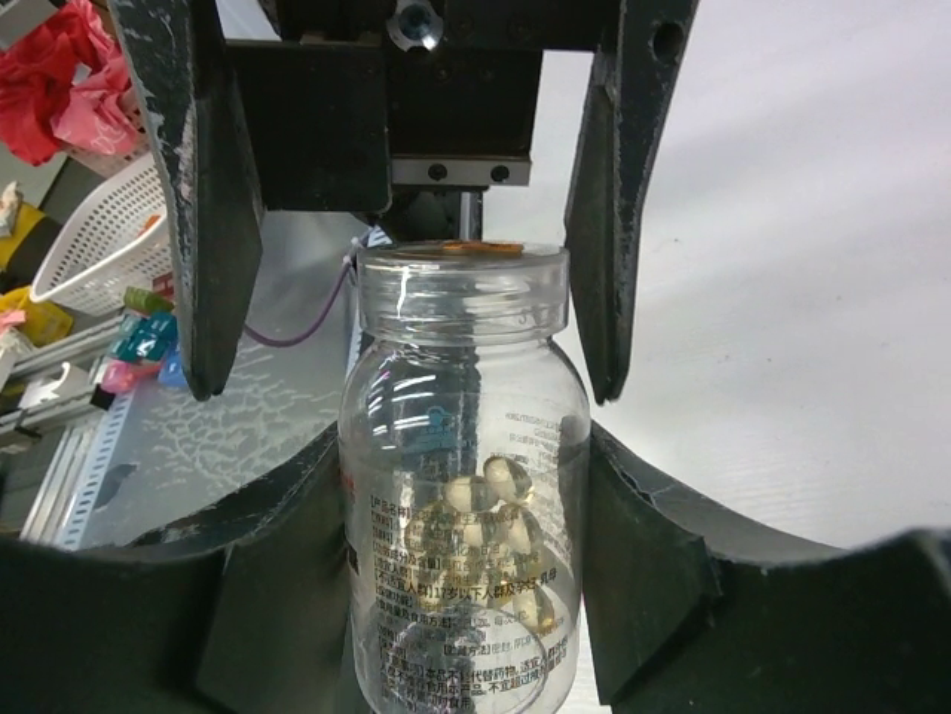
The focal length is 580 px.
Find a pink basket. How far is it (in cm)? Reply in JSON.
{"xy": [104, 164], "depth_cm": 89.0}
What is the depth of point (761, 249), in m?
0.425
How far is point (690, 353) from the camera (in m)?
0.412
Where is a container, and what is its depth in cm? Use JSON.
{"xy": [467, 423], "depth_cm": 9.7}
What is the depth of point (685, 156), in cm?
50.2
